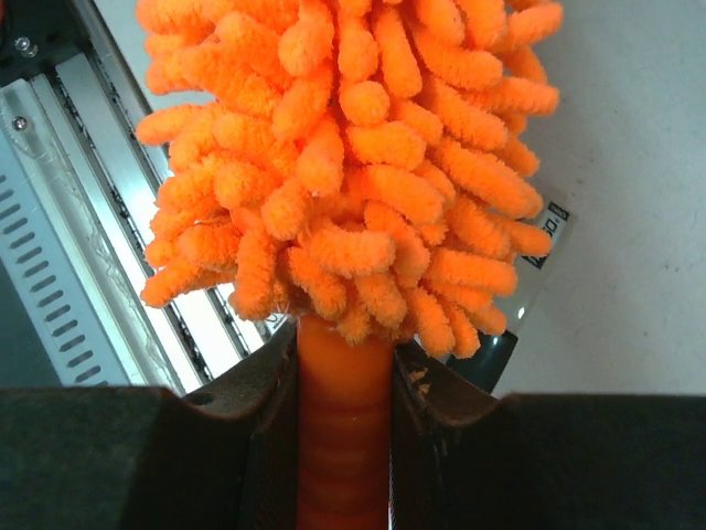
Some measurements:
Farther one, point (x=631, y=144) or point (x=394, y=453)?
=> point (x=631, y=144)
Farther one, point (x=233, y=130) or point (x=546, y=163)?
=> point (x=546, y=163)
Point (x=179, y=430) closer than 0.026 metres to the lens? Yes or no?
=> no
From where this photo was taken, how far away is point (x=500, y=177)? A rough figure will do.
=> 0.09 metres
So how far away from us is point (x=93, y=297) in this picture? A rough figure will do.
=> 0.28 metres
